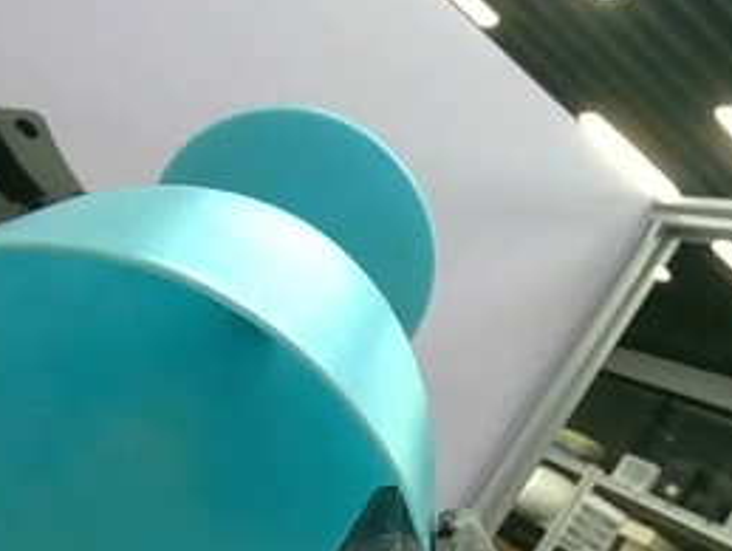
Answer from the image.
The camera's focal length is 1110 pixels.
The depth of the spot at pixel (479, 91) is 941 mm.
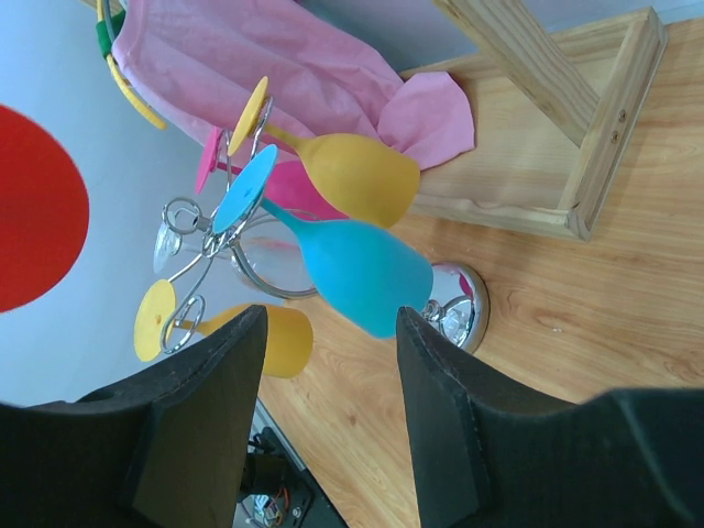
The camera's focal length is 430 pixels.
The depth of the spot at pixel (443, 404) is 79 mm.
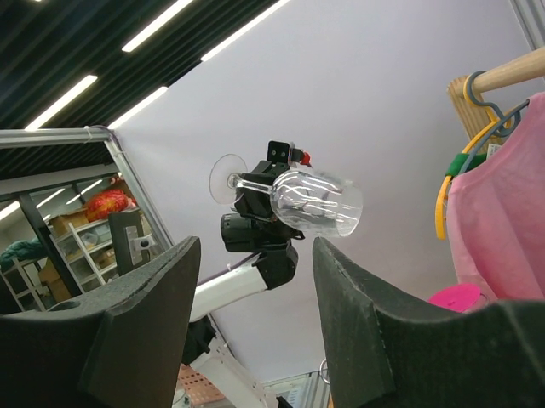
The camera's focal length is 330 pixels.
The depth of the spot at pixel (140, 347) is 81 mm.
